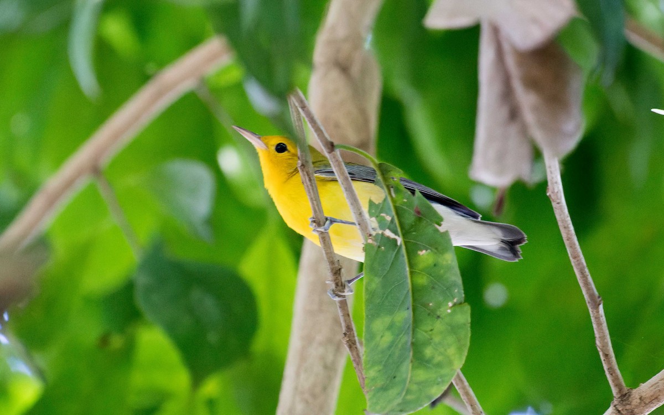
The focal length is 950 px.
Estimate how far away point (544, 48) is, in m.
0.51
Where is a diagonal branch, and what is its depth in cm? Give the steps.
Location: (584, 276)
Edge pixels: (545, 153), (620, 396)
Apparent size = sqrt((620 - 545)**2 + (396 - 153)**2) = 254 px
Physical size ~ 10.1 cm
Depth = focal length * physical size / apparent size = 950 * 10.1 / 254 = 37.8 cm
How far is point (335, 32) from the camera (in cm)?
55.9
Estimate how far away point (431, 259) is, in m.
0.37
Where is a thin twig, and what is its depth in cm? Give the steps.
Location: (326, 248)
Edge pixels: (289, 98), (362, 389)
Apparent size = sqrt((362 - 289)**2 + (389 - 98)**2) = 300 px
Physical size ~ 12.0 cm
Depth = focal length * physical size / apparent size = 950 * 12.0 / 300 = 38.0 cm
